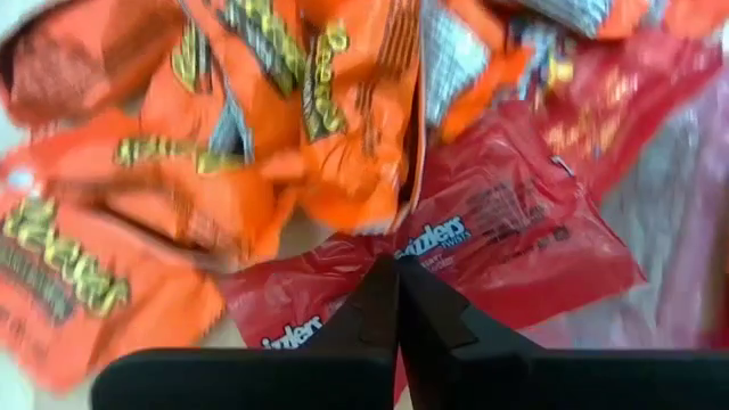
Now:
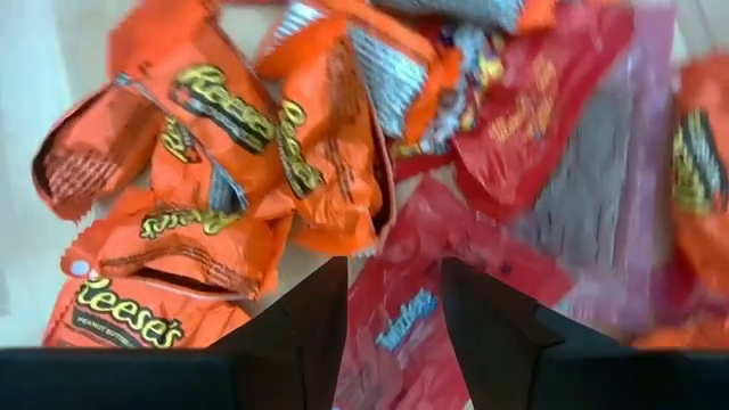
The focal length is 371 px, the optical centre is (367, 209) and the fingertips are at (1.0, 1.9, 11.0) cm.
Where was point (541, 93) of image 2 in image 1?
[609, 110]
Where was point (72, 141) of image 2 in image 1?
[60, 32]
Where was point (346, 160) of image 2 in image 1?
[377, 119]
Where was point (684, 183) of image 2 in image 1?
out of view
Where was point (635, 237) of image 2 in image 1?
[683, 289]
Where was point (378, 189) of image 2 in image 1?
[406, 163]
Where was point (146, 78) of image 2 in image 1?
out of view
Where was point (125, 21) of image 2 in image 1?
out of view
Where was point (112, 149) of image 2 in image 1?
[106, 56]
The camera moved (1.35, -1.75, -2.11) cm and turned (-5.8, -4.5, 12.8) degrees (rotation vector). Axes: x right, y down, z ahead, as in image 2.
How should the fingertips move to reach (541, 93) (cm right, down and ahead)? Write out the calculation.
In image 1: (609, 110)
Lens distortion: small
Without the rotation = (609, 110) rotated by (5.8, 4.5, -12.8) degrees = (628, 1)
Disparity in y = 1 - 93 = -92 px
Pixels from centre = 1 - 209 = -208 px
Depth = (focal length * move down - pixels from centre * move ahead) / disparity = (371 * (-1.75) - (-208) * (-2.11)) / (-92) = (-649.25 - 438.88) / (-92) = -1088.13 / (-92) = 11.8 cm
Right of the camera = (x - centre x) * depth / focal length = (541 - 367) * 11.8 / 371 = 5.5 cm
Down from the camera = (y - centre y) * depth / focal length = (93 - 209) * 11.8 / 371 = -3.7 cm
From the fingertips = (right, down, depth) - fingertips = (5.5, -3.7, 11.8) - (1.0, 1.9, 11.0) = (4.5, -5.6, 0.8) cm
Is that point where the fingertips would close? no
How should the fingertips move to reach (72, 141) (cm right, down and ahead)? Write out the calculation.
In image 1: (60, 32)
Lens distortion: small
Without the rotation = (60, 32) rotated by (5.8, 4.5, -12.8) degrees = (60, 67)
Disparity in y = 67 - 141 = -74 px
Pixels from centre = 67 - 209 = -142 px
Depth = (focal length * move down - pixels from centre * move ahead) / disparity = (371 * (-1.75) - (-142) * (-2.11)) / (-74) = (-649.25 - 299.62) / (-74) = -948.87 / (-74) = 12.8 cm
Right of the camera: about -10.4 cm
Down from the camera: about -2.4 cm
From the fingertips = (right, down, depth) - fingertips = (-10.4, -2.4, 12.8) - (1.0, 1.9, 11.0) = (-11.4, -4.3, 1.8) cm
Is that point where the fingertips would close? no
